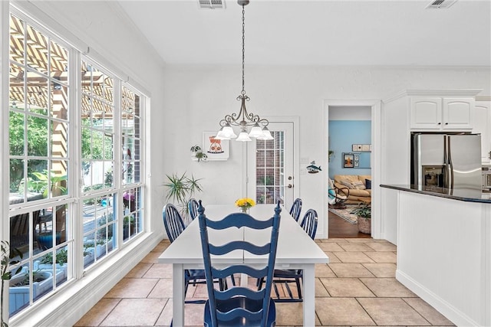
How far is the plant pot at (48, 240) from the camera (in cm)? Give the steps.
Opposite edges: (37, 241), (61, 241)
Real size ≈ 17.0 cm
Size in pixels = 61 - 37 = 24 px
Focal length ≈ 280 px
Distance = focal length * real size / size in pixels = 280 * 17.0 / 24 = 198.3 cm
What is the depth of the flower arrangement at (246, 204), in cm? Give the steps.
Opposite edges: (239, 208), (252, 198)
Real size ≈ 15.4 cm
Size in pixels = sqrt((252 - 239)^2 + (208 - 198)^2) = 16 px
Distance = focal length * real size / size in pixels = 280 * 15.4 / 16 = 269.5 cm
